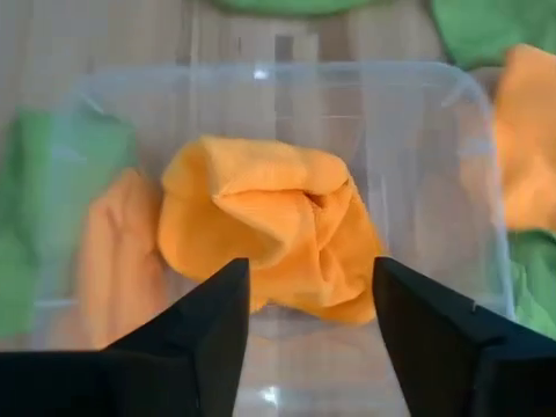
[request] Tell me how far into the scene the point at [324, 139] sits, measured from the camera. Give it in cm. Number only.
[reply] 37.3
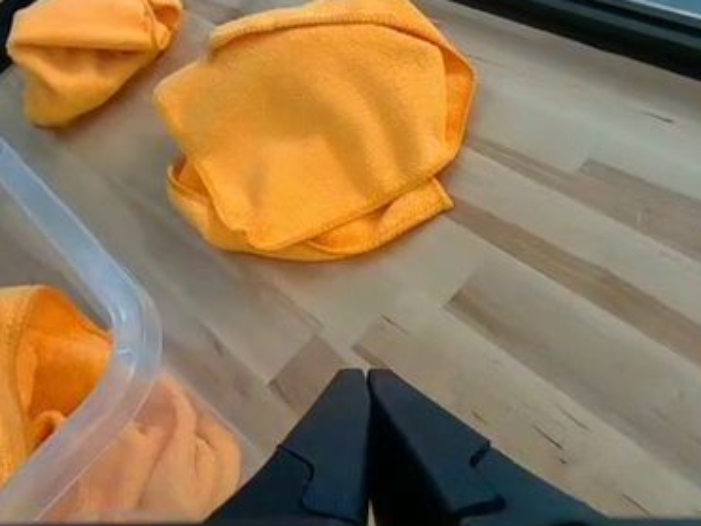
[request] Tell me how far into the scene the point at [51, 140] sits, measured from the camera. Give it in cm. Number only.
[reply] 50.0
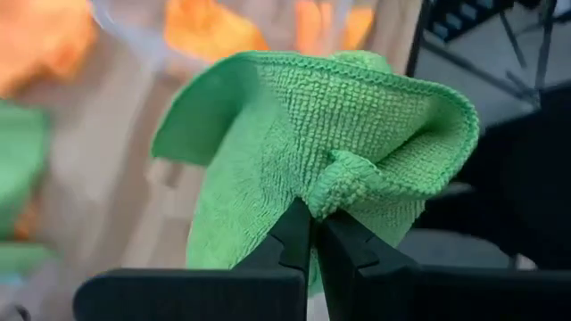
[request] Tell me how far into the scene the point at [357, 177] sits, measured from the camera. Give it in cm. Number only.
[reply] 9.1
